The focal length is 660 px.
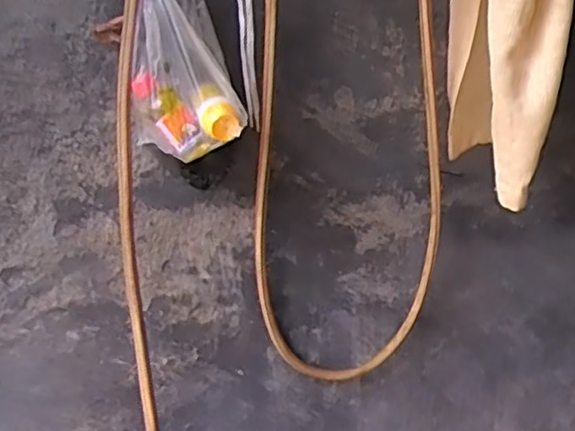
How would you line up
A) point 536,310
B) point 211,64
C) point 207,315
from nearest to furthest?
point 211,64 < point 207,315 < point 536,310

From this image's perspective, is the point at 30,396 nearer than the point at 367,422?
Yes

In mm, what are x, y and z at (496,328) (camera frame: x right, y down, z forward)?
(452, 245, 1413)

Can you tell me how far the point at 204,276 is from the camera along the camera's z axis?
3.649ft

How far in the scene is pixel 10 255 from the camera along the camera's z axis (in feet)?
3.227

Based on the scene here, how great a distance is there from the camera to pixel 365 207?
1.180 metres

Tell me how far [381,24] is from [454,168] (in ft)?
1.026

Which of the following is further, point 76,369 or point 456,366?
point 456,366

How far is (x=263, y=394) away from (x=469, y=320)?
460 mm

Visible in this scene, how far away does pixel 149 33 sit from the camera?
0.887 metres

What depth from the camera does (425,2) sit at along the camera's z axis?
3.361 feet

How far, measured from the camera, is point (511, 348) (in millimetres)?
1449

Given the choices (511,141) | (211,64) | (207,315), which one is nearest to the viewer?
(211,64)

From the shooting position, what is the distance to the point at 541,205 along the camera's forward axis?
1325 mm

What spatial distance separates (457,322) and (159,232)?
2.179ft

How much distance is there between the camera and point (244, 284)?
3.739ft

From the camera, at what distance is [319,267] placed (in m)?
1.191

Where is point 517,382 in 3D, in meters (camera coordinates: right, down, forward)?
(0.523, 0.381, 1.484)

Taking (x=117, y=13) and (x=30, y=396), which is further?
(x=30, y=396)

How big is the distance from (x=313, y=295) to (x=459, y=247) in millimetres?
307

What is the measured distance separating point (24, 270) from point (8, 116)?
243 millimetres

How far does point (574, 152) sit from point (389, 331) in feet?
1.685

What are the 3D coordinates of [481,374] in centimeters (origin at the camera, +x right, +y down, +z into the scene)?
(42.8, 35.0, 143.9)
